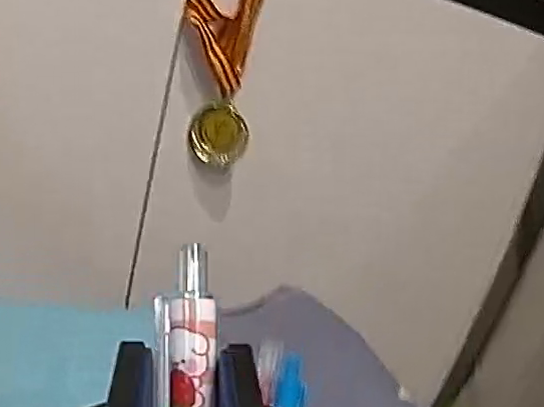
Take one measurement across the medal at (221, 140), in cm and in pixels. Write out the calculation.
True size ≈ 6.3 cm
Opposite edges: (199, 111), (236, 160)
Apparent size = √((236 − 199)² + (160 − 111)²) = 61 px
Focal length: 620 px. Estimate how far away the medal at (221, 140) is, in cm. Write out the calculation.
Distance = focal length × true size / apparent size = 620 × 6.3 / 61 = 64.0 cm
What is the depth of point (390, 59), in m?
0.652
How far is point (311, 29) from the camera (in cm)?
61.7
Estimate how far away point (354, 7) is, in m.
0.617
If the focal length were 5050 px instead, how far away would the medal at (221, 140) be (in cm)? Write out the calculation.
Distance = focal length × true size / apparent size = 5050 × 6.3 / 61 = 521.6 cm
